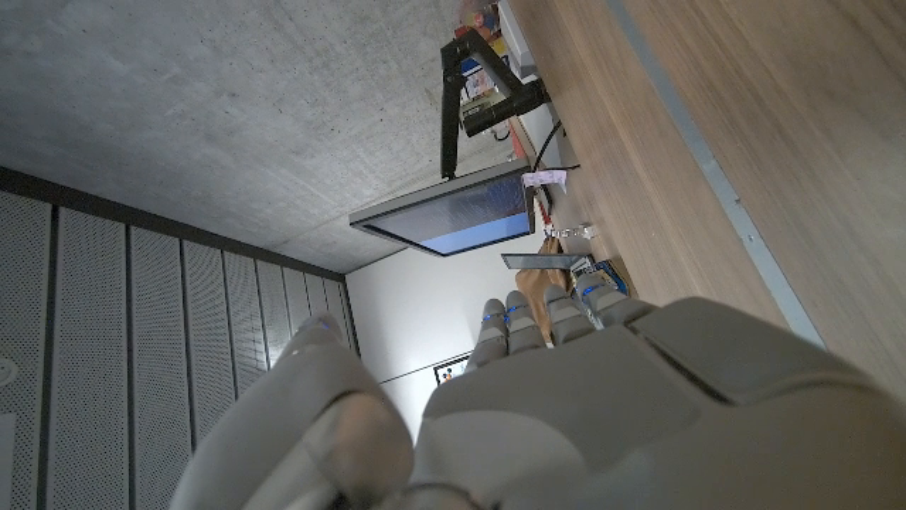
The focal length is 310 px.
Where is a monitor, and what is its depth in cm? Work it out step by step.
Pixel: (422, 214)
Opposite edges: (387, 238), (531, 193)
Apparent size = √((531 - 387)² + (238 - 193)²) = 151 px
Actual size ≈ 35.6 cm
Depth = focal length × actual size / apparent size = 310 × 35.6 / 151 = 73.1 cm
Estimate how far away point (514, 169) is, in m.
0.56
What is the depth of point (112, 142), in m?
1.02
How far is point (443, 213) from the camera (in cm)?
69.5
